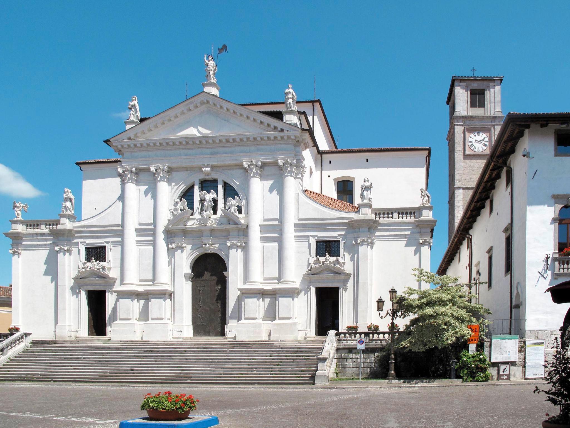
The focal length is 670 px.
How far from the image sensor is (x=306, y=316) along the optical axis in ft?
125

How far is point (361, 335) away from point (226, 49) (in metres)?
21.2

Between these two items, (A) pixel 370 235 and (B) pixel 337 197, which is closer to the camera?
(A) pixel 370 235

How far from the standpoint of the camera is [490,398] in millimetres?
20984

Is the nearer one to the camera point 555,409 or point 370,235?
point 555,409

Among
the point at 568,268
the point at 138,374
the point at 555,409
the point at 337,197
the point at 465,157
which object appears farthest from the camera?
the point at 465,157

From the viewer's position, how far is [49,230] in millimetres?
41469

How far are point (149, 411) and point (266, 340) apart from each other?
21085mm

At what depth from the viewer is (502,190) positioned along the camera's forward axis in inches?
1280

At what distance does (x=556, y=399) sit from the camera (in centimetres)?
1204

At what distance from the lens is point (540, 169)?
88.3 feet

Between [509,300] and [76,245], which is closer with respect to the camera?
[509,300]

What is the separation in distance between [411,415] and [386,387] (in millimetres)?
9264

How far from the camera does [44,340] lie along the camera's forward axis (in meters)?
38.1

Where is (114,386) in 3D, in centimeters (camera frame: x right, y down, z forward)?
(-769, 775, 3009)

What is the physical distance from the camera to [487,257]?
37.4 meters

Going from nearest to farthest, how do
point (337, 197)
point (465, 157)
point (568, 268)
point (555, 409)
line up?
point (555, 409), point (568, 268), point (337, 197), point (465, 157)

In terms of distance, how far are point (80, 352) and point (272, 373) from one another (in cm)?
1148

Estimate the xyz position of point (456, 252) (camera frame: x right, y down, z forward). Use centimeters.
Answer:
(1438, 322, 5591)

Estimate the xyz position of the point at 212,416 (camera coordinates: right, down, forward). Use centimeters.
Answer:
(-178, 500, 1650)

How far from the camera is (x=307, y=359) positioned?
1265 inches

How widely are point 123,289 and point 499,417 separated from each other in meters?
26.7

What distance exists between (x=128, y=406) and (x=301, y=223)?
63.0 ft
